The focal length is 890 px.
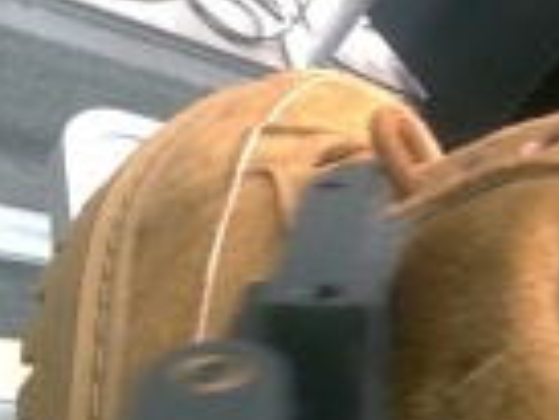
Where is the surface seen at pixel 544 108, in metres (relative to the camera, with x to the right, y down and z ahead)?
(0.528, -0.204, 1.709)

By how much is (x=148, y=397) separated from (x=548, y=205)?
0.165 ft

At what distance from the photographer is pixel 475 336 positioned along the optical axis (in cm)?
9.3

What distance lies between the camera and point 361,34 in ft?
7.515

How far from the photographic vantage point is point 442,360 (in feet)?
0.309

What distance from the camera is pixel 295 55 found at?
2.018m

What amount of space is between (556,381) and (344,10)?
6.123 ft

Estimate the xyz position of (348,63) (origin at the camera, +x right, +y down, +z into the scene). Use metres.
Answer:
(0.175, -0.353, 2.159)

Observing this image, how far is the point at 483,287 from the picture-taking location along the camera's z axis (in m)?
0.095

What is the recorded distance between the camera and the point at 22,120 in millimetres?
1471

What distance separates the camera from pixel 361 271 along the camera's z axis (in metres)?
0.089

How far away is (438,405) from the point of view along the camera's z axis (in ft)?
0.302

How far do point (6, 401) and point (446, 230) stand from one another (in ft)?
1.081

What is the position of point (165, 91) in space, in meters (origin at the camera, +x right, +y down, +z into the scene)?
(-0.199, -0.216, 1.717)

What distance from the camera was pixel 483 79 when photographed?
1825 mm
